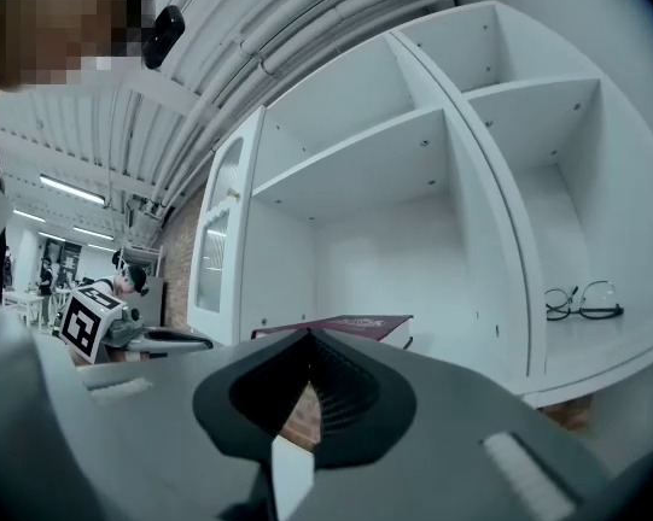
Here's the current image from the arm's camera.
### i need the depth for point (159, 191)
163 cm

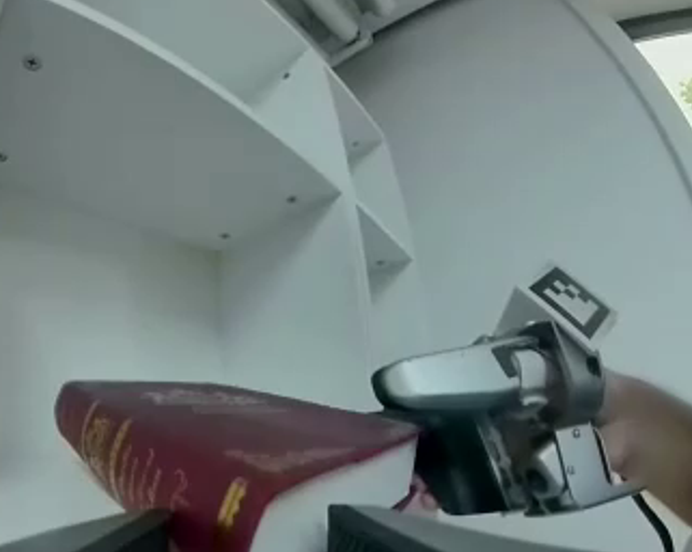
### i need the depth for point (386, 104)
121 cm

